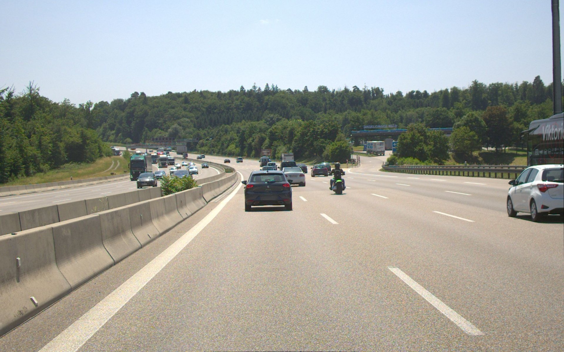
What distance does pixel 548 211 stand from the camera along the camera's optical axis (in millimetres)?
25756

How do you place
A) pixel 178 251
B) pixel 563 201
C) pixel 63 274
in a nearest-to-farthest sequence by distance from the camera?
pixel 63 274
pixel 178 251
pixel 563 201

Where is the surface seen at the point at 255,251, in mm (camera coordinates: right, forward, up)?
(-493, 20294, -1588)

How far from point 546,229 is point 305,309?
611 inches

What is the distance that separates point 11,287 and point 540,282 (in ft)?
24.8

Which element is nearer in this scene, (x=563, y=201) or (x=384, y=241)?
(x=384, y=241)

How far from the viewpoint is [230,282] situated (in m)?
14.5

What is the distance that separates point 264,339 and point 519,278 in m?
6.42

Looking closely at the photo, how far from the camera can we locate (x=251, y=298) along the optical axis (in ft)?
41.5

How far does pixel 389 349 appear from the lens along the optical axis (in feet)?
29.4

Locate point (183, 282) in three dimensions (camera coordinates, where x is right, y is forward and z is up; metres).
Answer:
(-1.39, 14.47, -1.57)

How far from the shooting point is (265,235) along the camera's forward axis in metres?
25.1

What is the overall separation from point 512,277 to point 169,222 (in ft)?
38.3

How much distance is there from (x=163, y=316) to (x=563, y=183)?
53.2 feet

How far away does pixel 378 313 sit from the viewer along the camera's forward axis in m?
11.2

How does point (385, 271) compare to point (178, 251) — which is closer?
point (385, 271)

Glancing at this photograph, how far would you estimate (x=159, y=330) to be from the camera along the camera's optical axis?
10.1 m

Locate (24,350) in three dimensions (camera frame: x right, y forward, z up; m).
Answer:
(-2.27, 8.96, -1.58)

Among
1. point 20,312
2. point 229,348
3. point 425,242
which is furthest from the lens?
point 425,242

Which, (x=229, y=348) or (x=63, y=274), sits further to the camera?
(x=63, y=274)

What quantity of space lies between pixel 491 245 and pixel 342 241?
336 cm

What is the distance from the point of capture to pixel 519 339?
31.0 ft

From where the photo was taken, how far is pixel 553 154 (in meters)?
48.1
